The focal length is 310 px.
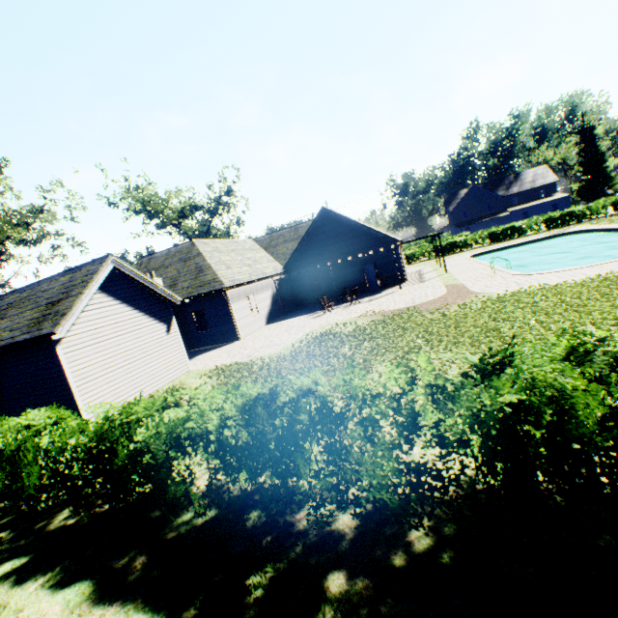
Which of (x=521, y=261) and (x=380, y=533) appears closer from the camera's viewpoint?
(x=380, y=533)

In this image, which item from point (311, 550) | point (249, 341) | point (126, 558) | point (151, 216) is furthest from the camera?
point (151, 216)

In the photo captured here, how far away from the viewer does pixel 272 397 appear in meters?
4.48

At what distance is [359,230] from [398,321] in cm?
1410

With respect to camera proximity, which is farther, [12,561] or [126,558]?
[12,561]

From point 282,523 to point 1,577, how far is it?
4.25 meters

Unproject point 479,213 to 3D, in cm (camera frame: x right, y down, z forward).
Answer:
(3864, -2157, 7006)

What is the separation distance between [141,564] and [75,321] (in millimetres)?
9216

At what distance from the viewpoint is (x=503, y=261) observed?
3247cm

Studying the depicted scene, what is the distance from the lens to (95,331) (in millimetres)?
11211

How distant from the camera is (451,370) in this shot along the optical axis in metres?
7.49

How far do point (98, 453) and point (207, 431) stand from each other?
2.30 metres

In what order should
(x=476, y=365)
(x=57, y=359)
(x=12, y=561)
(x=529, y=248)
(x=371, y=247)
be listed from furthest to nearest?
1. (x=529, y=248)
2. (x=371, y=247)
3. (x=57, y=359)
4. (x=12, y=561)
5. (x=476, y=365)

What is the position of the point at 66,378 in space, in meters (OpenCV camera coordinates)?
(-7.95, 2.26, 10.12)

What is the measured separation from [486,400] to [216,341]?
1891cm

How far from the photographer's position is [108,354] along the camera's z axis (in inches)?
452

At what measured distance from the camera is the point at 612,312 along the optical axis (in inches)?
327

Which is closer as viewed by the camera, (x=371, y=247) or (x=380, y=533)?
(x=380, y=533)

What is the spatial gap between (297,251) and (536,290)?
60.6 feet

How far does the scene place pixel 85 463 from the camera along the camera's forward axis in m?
5.40

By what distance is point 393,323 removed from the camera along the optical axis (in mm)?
13062

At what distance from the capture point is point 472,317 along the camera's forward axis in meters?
11.2

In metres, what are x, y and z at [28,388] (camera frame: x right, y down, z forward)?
(-9.89, 2.81, 10.90)
